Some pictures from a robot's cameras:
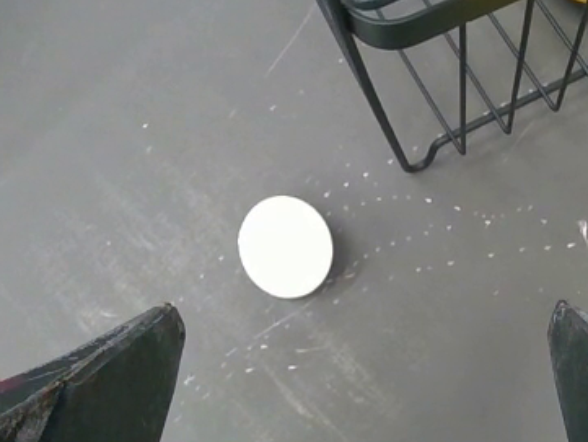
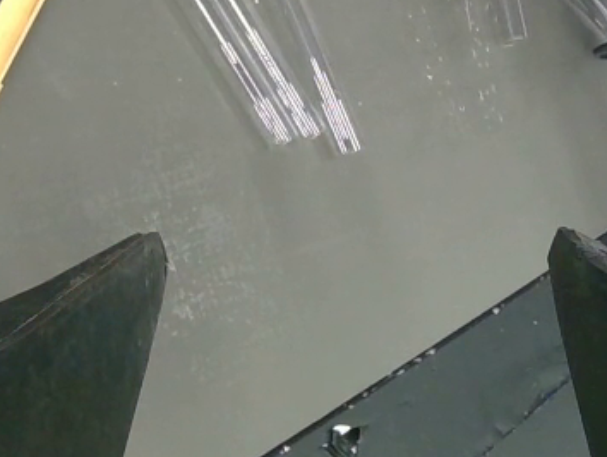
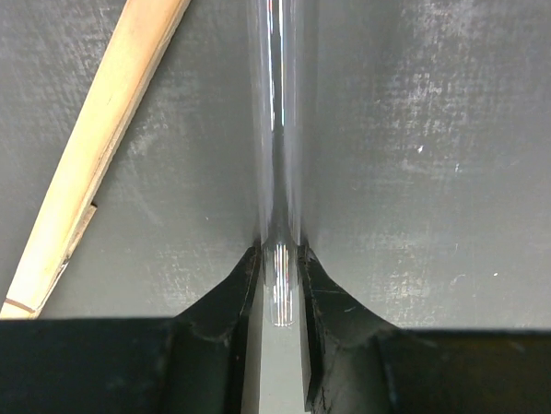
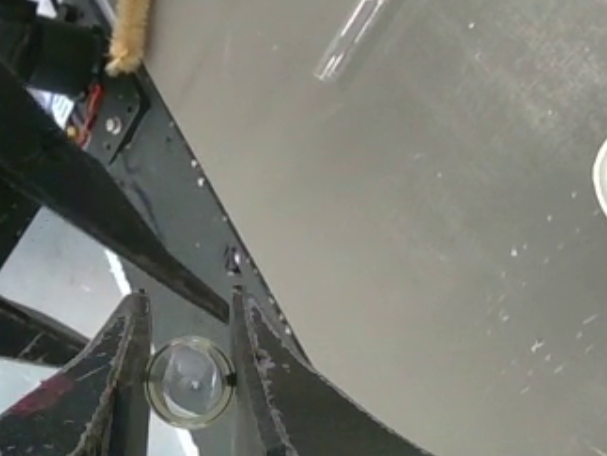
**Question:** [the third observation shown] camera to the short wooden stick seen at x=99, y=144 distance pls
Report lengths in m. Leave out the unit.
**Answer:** 0.111

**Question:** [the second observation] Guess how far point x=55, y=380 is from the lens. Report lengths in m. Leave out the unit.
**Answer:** 0.102

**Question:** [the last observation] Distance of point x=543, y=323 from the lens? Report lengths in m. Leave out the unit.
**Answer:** 0.328

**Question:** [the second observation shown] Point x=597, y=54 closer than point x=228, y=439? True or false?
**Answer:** False

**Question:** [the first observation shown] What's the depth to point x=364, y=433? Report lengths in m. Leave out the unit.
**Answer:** 0.308

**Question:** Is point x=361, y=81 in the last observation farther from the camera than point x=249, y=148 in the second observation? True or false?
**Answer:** True

